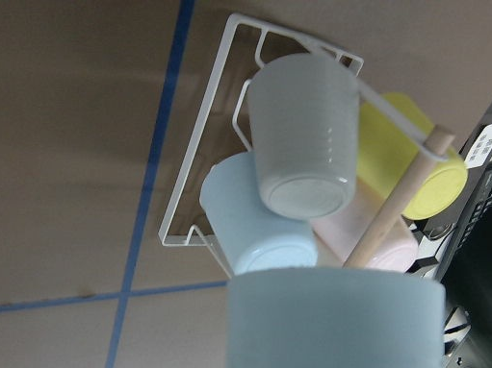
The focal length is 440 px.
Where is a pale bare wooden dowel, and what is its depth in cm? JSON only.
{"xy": [393, 207], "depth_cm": 28.4}
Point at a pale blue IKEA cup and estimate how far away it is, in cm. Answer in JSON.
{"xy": [336, 366], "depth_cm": 10.2}
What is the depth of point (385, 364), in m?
0.104
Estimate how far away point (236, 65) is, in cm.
35.9
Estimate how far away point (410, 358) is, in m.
0.107
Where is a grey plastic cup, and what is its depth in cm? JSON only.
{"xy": [300, 125], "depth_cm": 26.1}
